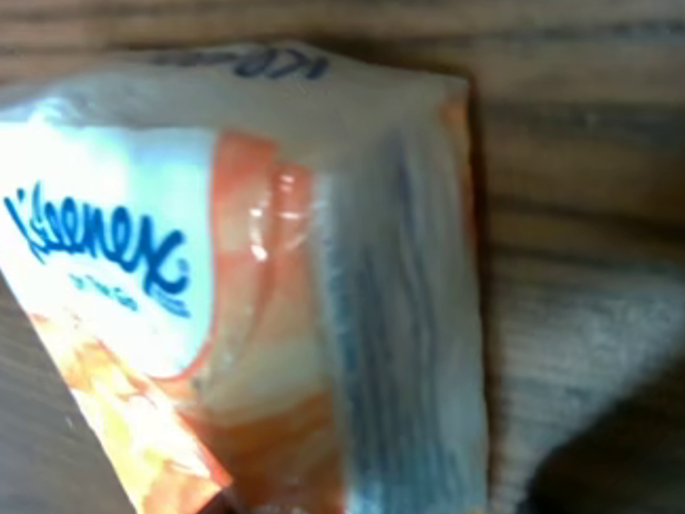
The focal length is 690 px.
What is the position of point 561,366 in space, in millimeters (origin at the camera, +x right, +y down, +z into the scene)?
(26, 13, 79)

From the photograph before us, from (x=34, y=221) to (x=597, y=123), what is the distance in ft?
0.184

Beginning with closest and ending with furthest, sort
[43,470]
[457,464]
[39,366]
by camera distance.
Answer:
1. [457,464]
2. [39,366]
3. [43,470]

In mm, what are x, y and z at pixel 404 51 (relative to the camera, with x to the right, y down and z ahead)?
(6, -21, 70)

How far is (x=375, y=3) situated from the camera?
6.9 centimetres

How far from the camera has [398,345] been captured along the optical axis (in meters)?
0.068

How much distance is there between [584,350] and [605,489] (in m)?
0.022

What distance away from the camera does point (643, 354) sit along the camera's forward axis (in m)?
0.073

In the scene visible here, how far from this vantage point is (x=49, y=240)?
7.1 cm

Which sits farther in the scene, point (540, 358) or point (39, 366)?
point (39, 366)

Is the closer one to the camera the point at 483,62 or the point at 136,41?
the point at 483,62

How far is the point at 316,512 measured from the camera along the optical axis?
7.2 centimetres

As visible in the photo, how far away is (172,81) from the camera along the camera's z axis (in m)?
0.071

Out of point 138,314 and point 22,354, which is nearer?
point 138,314

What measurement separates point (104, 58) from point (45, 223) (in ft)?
0.104

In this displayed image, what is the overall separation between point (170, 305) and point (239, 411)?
0.041 ft

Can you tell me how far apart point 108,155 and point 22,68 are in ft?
0.171

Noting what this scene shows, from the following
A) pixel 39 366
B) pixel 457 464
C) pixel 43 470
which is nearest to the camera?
pixel 457 464

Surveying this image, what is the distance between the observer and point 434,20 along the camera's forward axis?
66 mm

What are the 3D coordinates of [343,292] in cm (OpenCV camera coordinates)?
(0.0, 0.3, 6.1)

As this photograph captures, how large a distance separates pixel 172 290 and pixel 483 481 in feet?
0.168

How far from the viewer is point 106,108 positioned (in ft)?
0.222

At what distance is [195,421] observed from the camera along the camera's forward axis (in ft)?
0.235
